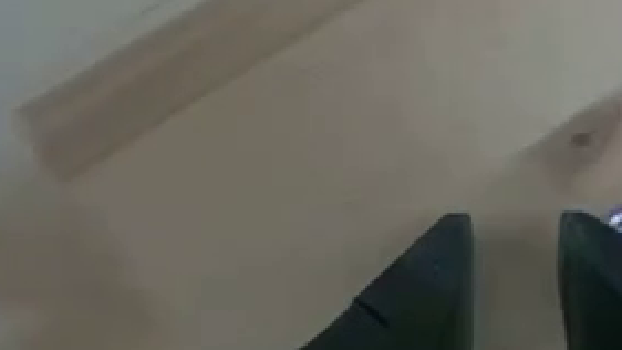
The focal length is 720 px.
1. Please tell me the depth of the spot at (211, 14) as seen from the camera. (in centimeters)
10.2 centimeters, roughly.
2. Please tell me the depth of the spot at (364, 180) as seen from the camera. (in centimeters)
10.5 centimeters, roughly.
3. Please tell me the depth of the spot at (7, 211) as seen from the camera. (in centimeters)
10.3 centimeters, roughly.
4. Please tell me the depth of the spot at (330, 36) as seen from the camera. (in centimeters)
10.3 centimeters, roughly.
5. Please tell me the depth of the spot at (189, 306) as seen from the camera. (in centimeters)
10.5 centimeters, roughly.
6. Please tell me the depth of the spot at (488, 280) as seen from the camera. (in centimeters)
10.7 centimeters, roughly.
